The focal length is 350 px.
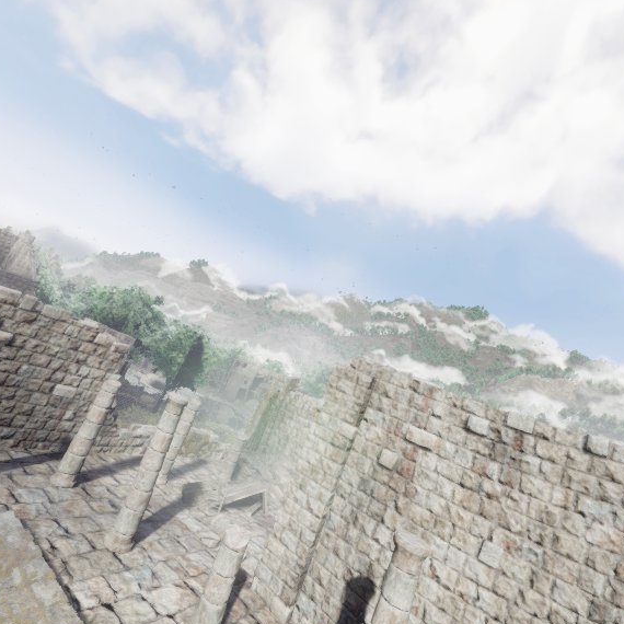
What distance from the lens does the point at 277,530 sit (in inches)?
388

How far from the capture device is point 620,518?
6.70 meters

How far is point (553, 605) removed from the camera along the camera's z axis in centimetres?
676

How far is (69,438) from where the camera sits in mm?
13707

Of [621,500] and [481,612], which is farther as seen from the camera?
[481,612]

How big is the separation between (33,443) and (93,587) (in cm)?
728

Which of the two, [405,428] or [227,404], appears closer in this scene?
[405,428]

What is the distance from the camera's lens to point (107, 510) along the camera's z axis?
10.9 m

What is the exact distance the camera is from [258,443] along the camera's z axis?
2235 cm

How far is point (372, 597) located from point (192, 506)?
776 centimetres

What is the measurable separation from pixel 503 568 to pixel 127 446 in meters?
14.7

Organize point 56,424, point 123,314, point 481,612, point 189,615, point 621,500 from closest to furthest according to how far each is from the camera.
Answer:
point 621,500, point 481,612, point 189,615, point 56,424, point 123,314

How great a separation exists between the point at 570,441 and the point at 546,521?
1.74 m

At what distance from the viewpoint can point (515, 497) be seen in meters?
7.66

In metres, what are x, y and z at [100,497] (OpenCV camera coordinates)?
(-6.68, 5.90, 11.44)

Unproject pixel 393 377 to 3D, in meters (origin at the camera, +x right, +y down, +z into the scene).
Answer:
(2.34, 1.87, 9.91)

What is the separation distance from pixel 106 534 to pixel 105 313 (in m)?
30.0

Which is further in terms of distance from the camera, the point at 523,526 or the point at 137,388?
the point at 137,388

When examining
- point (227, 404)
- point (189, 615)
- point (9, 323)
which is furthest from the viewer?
point (227, 404)

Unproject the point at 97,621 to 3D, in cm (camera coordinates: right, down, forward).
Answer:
(-412, 599, 703)

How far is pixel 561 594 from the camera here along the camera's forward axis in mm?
6763

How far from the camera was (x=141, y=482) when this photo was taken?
9446 millimetres

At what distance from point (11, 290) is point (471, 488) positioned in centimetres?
1482
